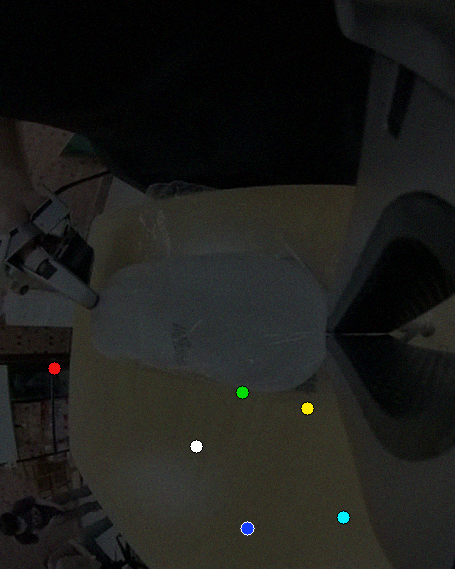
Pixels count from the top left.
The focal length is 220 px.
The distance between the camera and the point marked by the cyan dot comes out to 9.0cm.
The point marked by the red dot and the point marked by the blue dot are 241.9cm apart.
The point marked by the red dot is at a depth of 170.6cm.
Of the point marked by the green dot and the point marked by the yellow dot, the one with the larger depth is the point marked by the green dot.
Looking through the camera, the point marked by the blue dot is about 12.3cm away.
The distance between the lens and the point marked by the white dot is 17.5cm.
